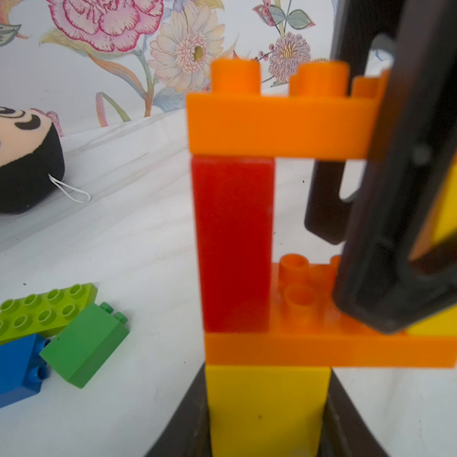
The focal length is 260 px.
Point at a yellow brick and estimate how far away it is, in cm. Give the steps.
Position in the image: (266, 402)
Edges: (209, 411), (322, 412)
Size in pixels = sqrt((322 - 209)^2 + (412 - 411)^2) = 113 px
True size: about 3.0 cm
Depth = focal length * true size / size in pixels = 260 * 3.0 / 113 = 6.9 cm
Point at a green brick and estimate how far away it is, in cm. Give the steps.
Position in the image: (42, 313)
Edges: (35, 294), (45, 337)
Size in pixels = sqrt((45 - 35)^2 + (337 - 294)^2) = 44 px
True size: about 3.2 cm
Depth = focal length * true size / size in pixels = 260 * 3.2 / 44 = 18.9 cm
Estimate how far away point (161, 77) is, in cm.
44.1
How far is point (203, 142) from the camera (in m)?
0.047
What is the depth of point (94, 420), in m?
0.146
